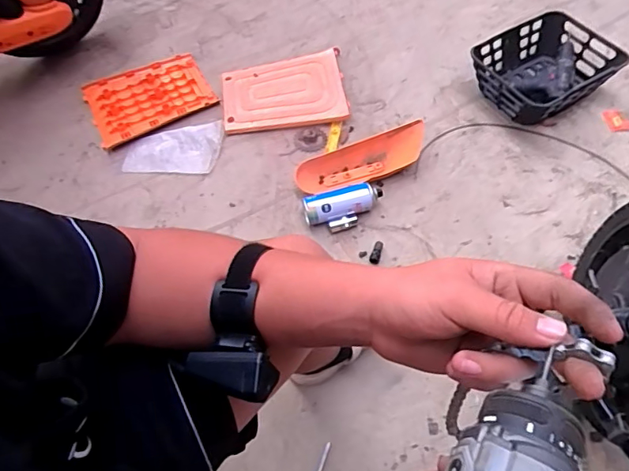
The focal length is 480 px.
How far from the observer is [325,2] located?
1631mm

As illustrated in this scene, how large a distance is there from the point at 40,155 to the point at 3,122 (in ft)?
0.69

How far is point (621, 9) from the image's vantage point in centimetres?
158.0

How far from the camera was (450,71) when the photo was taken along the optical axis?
4.672 ft

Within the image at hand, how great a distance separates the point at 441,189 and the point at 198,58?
85.8cm

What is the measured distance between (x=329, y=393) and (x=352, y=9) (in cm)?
127.9

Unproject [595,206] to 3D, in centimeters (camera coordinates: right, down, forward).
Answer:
(68.0, -7.0, 115.9)

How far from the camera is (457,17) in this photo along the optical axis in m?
1.58

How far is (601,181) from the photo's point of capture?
119.6 centimetres

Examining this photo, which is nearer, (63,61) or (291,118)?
(291,118)

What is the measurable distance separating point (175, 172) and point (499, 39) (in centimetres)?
97.3

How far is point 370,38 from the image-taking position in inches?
60.83

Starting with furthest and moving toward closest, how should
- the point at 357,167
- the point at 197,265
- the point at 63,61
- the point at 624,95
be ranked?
the point at 63,61 > the point at 624,95 > the point at 357,167 > the point at 197,265

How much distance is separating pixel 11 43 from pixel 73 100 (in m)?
0.20

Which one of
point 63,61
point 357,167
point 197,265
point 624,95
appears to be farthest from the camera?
point 63,61

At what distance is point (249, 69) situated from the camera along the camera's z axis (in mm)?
1417

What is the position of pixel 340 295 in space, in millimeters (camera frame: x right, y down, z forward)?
(19, 43, 343)

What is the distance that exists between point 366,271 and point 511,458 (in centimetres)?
16.0

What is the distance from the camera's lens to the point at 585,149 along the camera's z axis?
1261mm

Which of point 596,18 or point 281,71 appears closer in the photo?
point 281,71

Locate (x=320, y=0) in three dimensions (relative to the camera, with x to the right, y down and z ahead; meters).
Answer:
(0.020, -0.803, 1.636)

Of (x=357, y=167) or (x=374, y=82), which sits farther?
(x=374, y=82)

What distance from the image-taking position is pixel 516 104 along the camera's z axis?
1.30m
